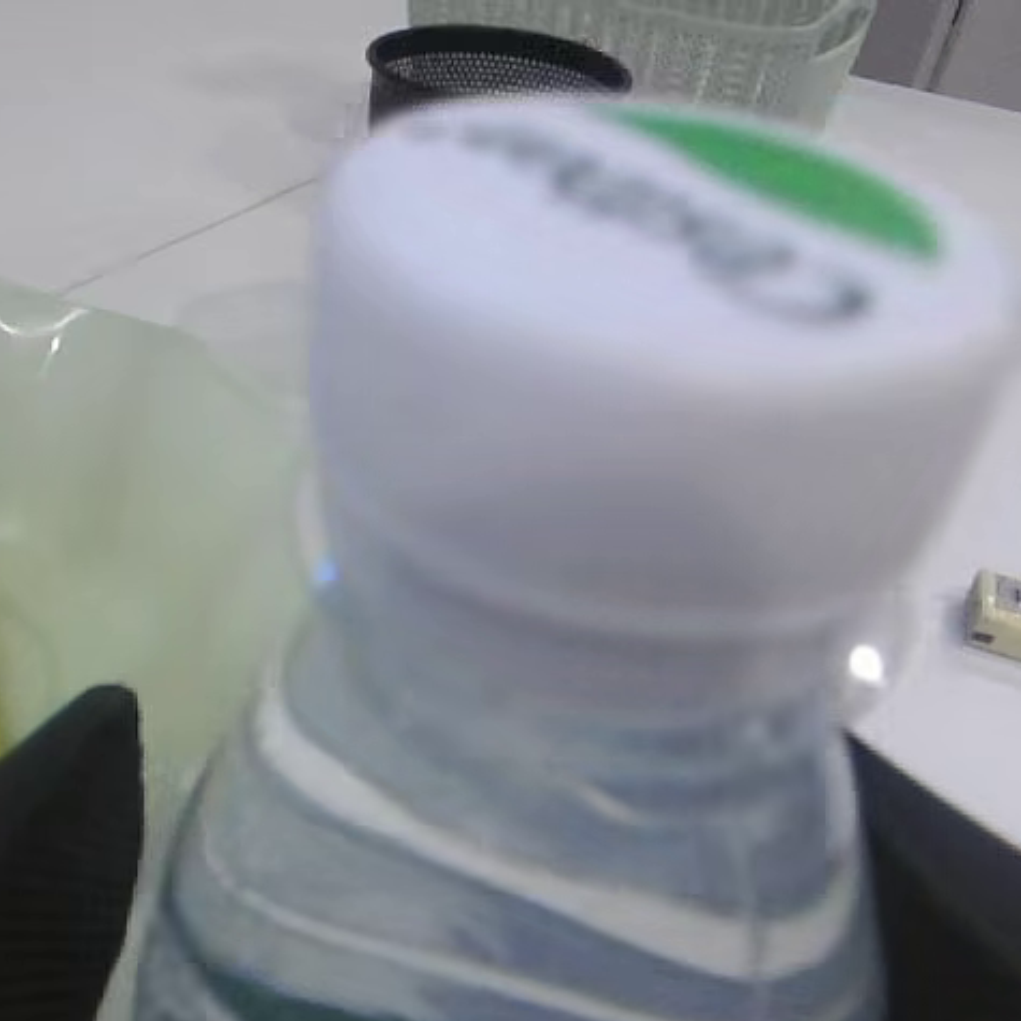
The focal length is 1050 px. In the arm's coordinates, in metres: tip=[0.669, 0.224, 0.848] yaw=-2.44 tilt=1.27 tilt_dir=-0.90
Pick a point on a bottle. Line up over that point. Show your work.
Bottle: at (538, 607)
Spot straight below the gripper: below the picture
Offset right in the picture: about 0.041 m
Offset up in the picture: about 0.135 m
Picture right, in the arm's axes = (cos(yaw), sin(yaw)) = (cos(-2.44), sin(-2.44)) = (-0.764, -0.645)
Picture up, in the arm's axes = (-sin(yaw), cos(yaw)) = (0.645, -0.764)
Move = offset right * picture right + offset up * picture up = 0.041 * (-0.764, -0.645) + 0.135 * (0.645, -0.764) = (0.056, -0.130) m
Goal = tip + move = (0.669, 0.224) + (0.056, -0.130) = (0.725, 0.094) m
Length of the move = sqrt(0.056^2 + (-0.130)^2) = 0.142 m
Lined up to begin with (within 0.02 m)? 0.142 >= 0.02, so no
